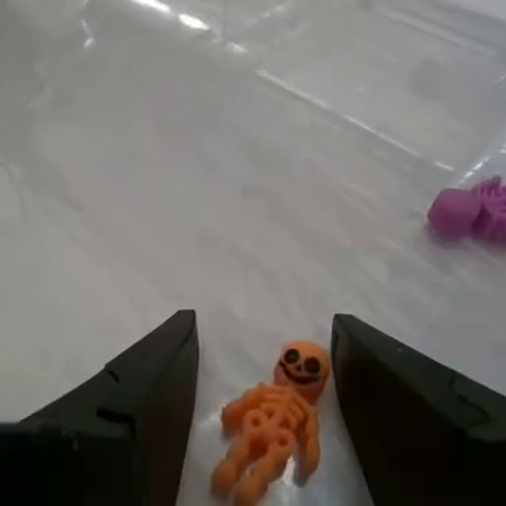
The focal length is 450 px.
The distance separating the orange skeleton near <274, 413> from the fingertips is 20 millimetres.
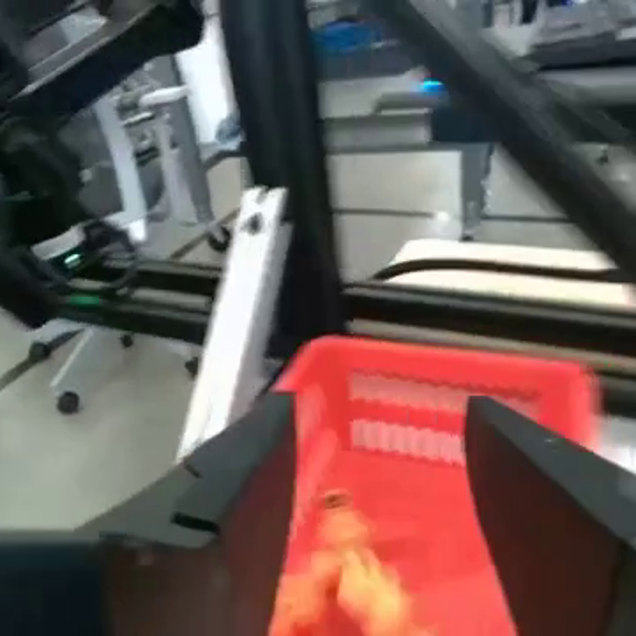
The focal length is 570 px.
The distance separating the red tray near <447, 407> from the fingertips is 126 millimetres.
